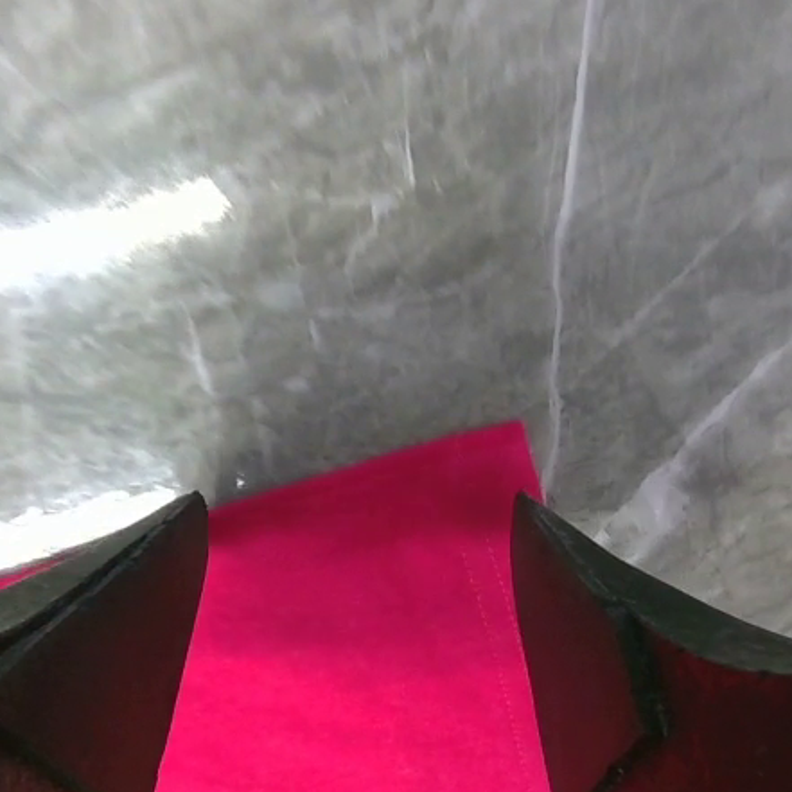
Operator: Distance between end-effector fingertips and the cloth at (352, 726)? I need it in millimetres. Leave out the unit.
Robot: 67
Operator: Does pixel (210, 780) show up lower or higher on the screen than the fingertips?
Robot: lower
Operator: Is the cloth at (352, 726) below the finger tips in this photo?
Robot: yes
